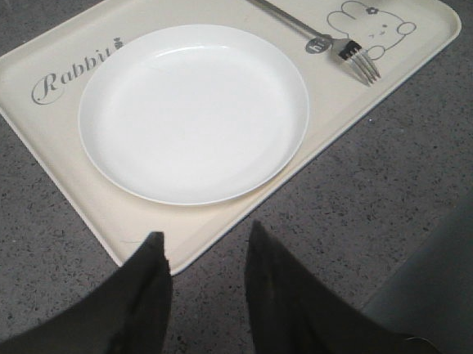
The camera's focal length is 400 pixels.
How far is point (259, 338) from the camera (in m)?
0.106
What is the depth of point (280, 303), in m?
0.091
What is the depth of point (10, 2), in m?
0.437
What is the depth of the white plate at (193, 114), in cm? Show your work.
True size ≈ 18.2 cm
Edges: (79, 114), (308, 114)
Size in pixels = 308 - 79 = 229 px
Distance from the camera = focal length · true size / size in pixels = 400 · 18.2 / 229 = 31.8 cm
